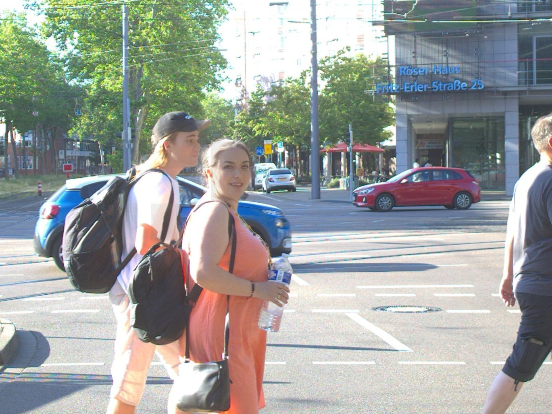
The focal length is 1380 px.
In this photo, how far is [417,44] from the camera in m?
65.2

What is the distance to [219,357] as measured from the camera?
5290 mm

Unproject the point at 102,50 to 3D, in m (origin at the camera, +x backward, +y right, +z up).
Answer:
(-77.73, -9.81, 8.77)

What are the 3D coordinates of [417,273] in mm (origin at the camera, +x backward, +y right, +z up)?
(-19658, 2003, -936)

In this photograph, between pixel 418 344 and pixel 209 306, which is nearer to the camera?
pixel 209 306

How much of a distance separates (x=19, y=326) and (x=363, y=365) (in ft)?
11.5

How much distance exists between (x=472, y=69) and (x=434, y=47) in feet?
9.33

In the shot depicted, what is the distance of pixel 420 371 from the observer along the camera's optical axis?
34.7 ft

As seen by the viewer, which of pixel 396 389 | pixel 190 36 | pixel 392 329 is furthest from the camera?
pixel 190 36

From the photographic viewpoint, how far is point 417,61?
65167 mm

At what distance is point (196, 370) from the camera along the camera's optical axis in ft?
17.5

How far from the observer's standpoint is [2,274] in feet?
67.5

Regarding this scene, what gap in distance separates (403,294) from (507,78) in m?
48.2

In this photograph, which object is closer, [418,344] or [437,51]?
[418,344]

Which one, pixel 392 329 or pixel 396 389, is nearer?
pixel 396 389

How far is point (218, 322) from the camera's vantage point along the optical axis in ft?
17.6

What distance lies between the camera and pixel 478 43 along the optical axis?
2522 inches

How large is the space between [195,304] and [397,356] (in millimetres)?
6243

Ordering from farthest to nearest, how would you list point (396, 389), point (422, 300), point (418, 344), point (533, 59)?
1. point (533, 59)
2. point (422, 300)
3. point (418, 344)
4. point (396, 389)

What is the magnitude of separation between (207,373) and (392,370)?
17.7ft

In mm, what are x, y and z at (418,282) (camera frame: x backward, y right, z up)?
(-18481, 1906, -998)

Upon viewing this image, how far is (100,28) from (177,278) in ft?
214

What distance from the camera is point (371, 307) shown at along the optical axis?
15413mm
